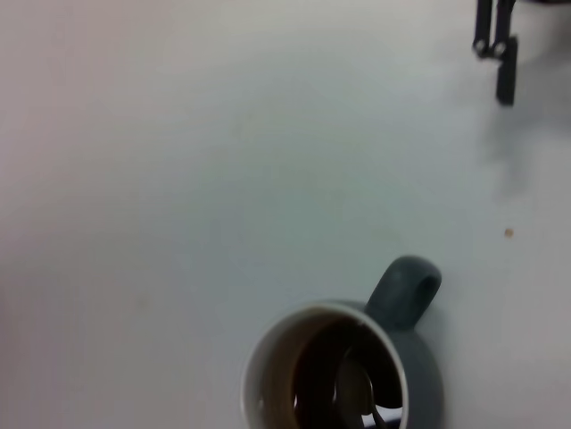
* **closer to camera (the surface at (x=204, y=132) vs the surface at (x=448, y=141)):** the surface at (x=448, y=141)
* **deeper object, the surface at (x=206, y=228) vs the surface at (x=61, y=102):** the surface at (x=61, y=102)
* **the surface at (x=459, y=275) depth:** 31.4 centimeters
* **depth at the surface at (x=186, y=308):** 37.6 centimeters
